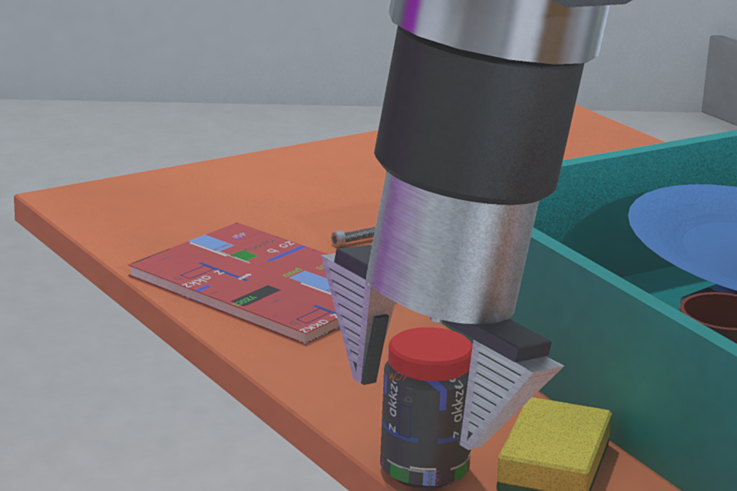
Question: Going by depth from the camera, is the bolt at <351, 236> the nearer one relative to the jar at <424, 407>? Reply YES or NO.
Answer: NO.

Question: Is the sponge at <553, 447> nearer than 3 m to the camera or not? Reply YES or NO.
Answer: YES.

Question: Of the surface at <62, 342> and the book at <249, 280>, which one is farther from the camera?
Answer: surface at <62, 342>

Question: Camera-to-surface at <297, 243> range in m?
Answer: 1.59

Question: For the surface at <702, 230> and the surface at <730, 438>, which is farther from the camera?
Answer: surface at <702, 230>

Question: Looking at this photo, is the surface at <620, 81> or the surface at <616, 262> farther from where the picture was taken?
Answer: surface at <620, 81>

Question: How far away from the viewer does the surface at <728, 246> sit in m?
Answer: 1.44

